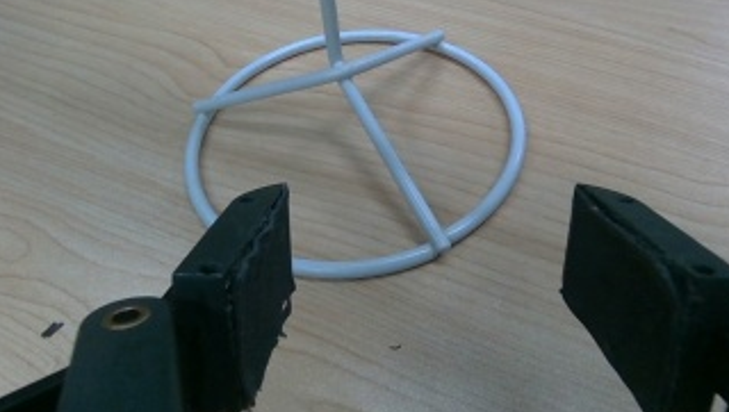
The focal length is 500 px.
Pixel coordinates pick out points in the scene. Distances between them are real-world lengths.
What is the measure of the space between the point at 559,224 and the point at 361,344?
0.079 metres

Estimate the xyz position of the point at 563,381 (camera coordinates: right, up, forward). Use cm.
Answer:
(5.5, -4.9, 13.7)

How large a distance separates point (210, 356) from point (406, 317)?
0.090 m

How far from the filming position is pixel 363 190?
0.186m

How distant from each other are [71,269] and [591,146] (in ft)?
0.641

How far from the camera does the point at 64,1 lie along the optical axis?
298mm

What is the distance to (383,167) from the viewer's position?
19.2 centimetres

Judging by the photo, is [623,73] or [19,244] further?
[623,73]

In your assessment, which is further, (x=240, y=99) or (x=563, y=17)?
(x=563, y=17)

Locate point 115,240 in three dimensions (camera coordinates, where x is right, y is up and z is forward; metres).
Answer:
(-0.090, -0.012, 0.183)

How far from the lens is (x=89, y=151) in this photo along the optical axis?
0.214 metres

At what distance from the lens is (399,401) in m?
0.139

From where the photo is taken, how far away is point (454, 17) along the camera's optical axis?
0.250 meters

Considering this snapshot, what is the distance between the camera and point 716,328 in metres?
0.067

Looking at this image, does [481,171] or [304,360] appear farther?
[481,171]

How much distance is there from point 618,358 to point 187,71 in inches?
8.85

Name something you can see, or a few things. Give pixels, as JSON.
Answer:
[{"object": "base ring", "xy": [361, 153]}]

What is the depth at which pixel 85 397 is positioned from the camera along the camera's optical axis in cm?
5.4
